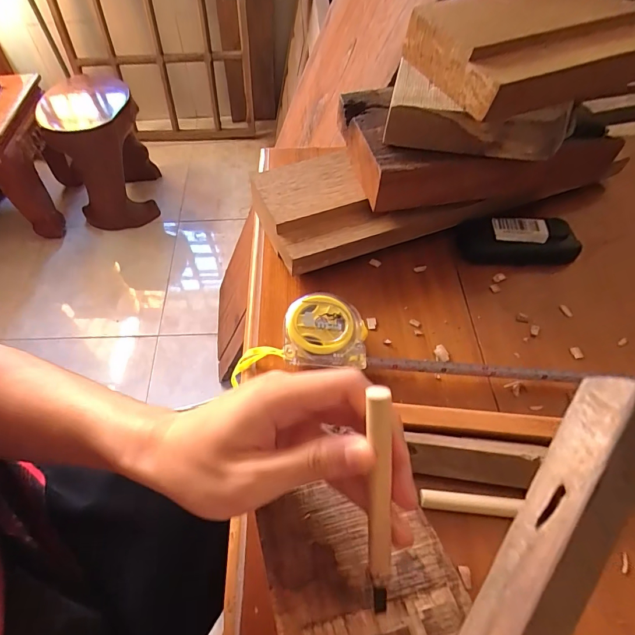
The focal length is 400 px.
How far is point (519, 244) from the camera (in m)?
0.378
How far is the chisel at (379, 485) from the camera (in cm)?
19.4
